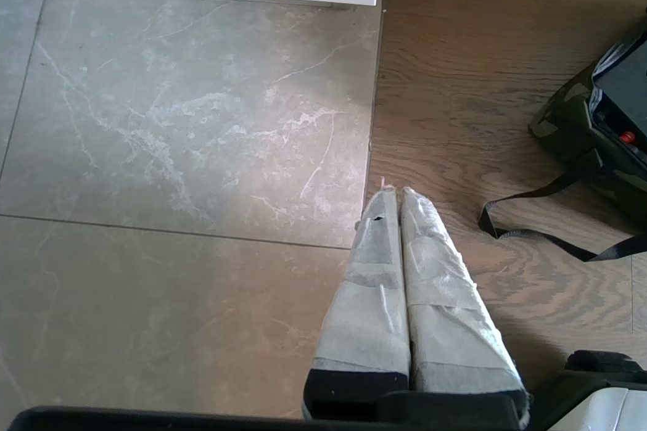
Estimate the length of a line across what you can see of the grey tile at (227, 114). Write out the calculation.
Actual size ≈ 59.2 cm
Edge pixels: (24, 95), (368, 128)
Size in the image = √((368 - 24)² + (128 - 95)²) = 346 px
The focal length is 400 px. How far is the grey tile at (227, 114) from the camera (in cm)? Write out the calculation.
Distance = focal length · actual size / size in the image = 400 · 59.2 / 346 = 68.4 cm
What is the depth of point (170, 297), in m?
0.617
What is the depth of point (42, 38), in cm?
69.4
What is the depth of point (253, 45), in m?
0.693
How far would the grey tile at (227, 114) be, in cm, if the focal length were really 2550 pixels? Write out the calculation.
Distance = focal length · actual size / size in the image = 2550 · 59.2 / 346 = 436.3 cm
